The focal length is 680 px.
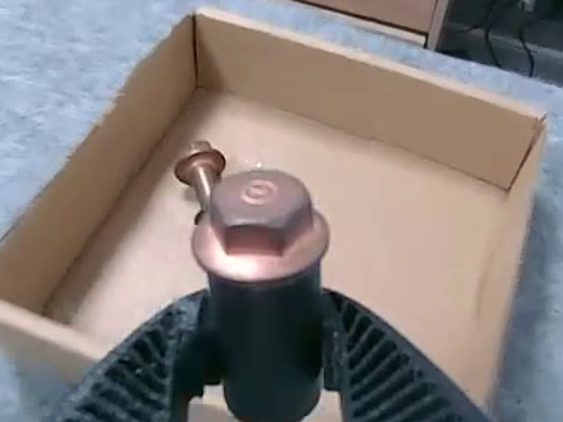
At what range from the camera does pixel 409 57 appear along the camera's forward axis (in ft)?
1.07

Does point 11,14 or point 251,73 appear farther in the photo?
point 11,14

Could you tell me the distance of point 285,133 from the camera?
11.49 inches

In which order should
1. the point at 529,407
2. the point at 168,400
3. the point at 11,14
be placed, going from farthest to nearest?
the point at 11,14
the point at 529,407
the point at 168,400

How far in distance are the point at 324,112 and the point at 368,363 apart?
193mm

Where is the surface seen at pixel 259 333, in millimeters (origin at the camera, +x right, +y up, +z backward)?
(-4, -21, -114)

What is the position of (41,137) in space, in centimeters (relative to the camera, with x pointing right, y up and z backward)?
(-10.0, 3.0, -28.9)

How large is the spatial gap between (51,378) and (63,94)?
131 millimetres

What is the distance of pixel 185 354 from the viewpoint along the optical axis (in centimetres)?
11.3

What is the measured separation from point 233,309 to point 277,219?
19 mm

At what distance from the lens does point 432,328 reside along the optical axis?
242mm

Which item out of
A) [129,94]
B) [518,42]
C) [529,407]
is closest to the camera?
[529,407]

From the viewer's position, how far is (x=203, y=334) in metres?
0.12

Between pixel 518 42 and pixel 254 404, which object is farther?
pixel 518 42

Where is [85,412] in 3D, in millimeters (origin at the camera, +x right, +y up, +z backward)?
(-28, -29, -98)

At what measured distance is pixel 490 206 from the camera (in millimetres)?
274

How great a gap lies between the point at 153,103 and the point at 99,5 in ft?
0.31

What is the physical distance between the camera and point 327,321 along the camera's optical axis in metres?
0.12

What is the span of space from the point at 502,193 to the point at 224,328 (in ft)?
0.63

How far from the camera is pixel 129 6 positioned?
1.113 feet

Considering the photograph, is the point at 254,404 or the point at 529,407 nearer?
the point at 254,404

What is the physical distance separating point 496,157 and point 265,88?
0.332ft

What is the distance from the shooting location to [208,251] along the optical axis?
0.361ft
